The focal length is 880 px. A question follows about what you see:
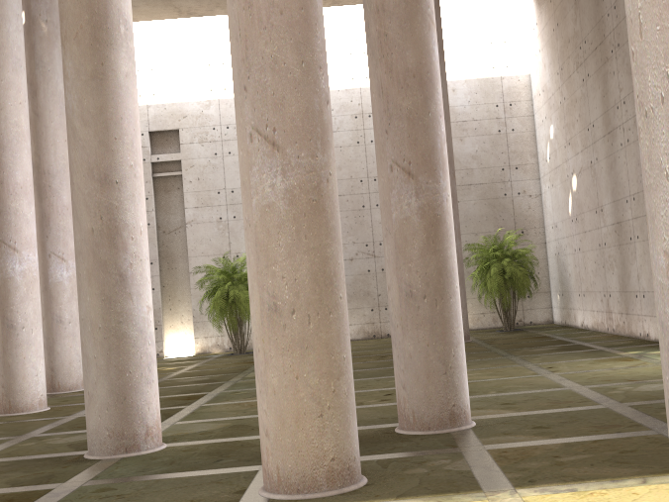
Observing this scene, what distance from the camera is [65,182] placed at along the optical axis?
744 inches

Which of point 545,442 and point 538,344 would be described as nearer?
point 545,442

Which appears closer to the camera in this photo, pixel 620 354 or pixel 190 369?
pixel 620 354

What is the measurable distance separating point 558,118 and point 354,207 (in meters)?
7.26

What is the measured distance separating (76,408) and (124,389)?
19.6ft

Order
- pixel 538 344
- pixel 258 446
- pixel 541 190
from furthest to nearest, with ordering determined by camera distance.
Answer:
pixel 541 190 → pixel 538 344 → pixel 258 446

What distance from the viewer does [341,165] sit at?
28.7 m

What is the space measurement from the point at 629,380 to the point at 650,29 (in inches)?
384

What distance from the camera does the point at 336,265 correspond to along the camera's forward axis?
23.3ft

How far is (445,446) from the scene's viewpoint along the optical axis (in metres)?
8.42

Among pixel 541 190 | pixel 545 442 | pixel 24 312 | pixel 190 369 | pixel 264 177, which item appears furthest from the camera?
pixel 541 190

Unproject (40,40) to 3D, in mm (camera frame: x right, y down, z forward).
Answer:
(-6183, -4440, 18849)

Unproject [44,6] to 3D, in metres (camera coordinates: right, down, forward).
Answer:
(-6.13, -5.17, 18.92)

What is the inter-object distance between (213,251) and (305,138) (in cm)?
2211

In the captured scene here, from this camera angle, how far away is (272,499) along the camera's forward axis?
22.6ft

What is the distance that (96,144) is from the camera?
9.77m

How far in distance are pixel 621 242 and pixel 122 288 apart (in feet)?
44.3

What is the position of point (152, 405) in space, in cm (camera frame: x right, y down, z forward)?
(-200, 171, 987)

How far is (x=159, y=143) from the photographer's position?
29218 mm

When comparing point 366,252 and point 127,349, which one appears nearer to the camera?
point 127,349

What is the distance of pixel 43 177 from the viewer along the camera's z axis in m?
18.7

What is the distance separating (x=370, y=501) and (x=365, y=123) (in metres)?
23.1

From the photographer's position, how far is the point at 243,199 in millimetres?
7178
